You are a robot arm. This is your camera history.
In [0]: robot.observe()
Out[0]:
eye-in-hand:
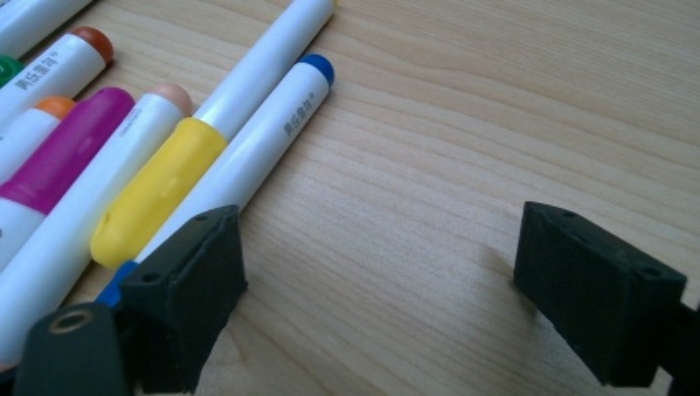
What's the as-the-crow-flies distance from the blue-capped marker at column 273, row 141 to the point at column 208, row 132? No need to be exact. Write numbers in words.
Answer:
Two centimetres
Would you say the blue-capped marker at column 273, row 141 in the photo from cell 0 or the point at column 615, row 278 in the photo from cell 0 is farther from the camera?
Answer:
The blue-capped marker at column 273, row 141 in the photo from cell 0
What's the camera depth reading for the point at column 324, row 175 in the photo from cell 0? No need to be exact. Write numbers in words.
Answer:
Twelve centimetres
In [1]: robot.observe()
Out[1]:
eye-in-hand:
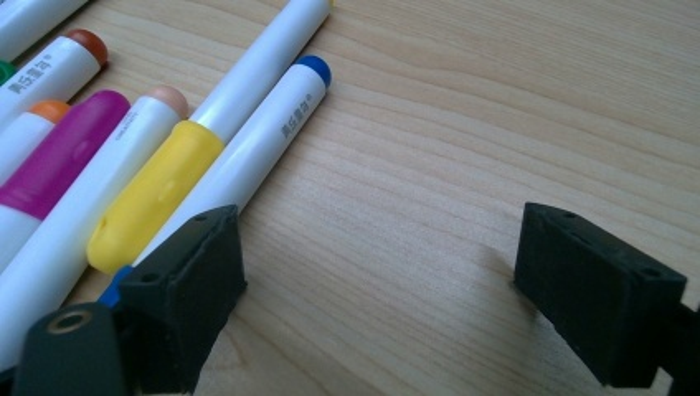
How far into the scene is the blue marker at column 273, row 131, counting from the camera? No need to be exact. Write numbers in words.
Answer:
Eleven centimetres
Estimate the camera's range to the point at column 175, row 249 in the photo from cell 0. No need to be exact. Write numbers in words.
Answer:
Seven centimetres
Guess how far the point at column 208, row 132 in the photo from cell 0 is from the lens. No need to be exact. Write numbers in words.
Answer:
Eleven centimetres
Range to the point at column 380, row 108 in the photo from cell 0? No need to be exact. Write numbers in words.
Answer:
Thirteen centimetres
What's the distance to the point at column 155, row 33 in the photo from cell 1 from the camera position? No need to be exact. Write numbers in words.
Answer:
Fifteen centimetres
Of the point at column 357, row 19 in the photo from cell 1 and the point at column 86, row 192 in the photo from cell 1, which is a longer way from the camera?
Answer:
The point at column 357, row 19 in the photo from cell 1
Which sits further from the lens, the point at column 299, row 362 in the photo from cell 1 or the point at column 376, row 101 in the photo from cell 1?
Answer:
The point at column 376, row 101 in the photo from cell 1
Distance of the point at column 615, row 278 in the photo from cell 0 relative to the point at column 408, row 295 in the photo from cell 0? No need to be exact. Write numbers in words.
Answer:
Five centimetres
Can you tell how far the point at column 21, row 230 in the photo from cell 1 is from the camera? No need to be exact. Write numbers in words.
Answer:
Ten centimetres
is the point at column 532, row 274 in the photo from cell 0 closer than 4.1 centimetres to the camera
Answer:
Nope
